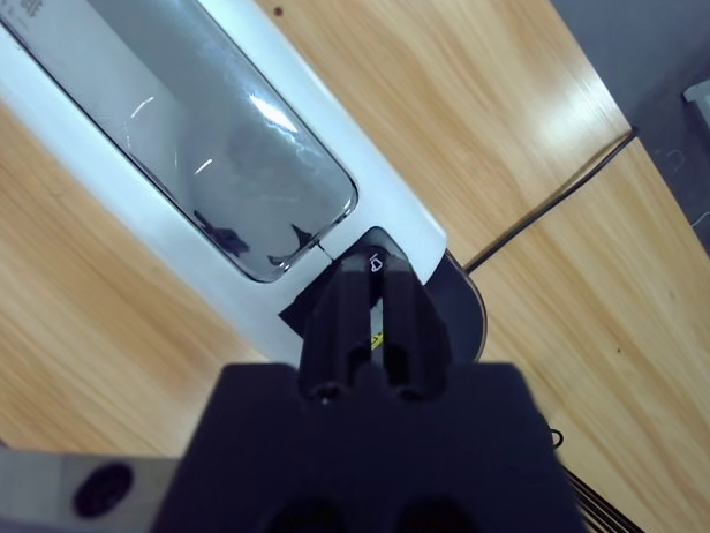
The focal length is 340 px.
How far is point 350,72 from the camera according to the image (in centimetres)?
33.6

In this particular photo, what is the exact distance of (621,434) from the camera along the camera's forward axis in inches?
15.86

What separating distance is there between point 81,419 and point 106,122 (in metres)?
0.321

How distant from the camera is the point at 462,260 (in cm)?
36.1

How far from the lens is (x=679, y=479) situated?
42.2 cm

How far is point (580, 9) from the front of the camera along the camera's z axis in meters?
1.177

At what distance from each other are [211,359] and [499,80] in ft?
1.322

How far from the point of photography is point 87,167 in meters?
0.119

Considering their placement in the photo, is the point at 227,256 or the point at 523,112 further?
the point at 523,112

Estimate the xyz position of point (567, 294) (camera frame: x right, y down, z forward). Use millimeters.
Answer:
(244, 32, 381)

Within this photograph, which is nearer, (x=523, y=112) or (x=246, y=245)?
(x=246, y=245)

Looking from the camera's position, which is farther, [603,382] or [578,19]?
[578,19]

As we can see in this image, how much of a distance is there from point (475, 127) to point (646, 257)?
263 millimetres

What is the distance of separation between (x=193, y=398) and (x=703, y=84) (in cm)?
187.1

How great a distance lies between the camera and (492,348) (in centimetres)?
37.1

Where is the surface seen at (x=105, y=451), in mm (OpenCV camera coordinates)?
(-231, 171, 314)

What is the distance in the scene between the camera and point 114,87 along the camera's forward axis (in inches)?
4.38
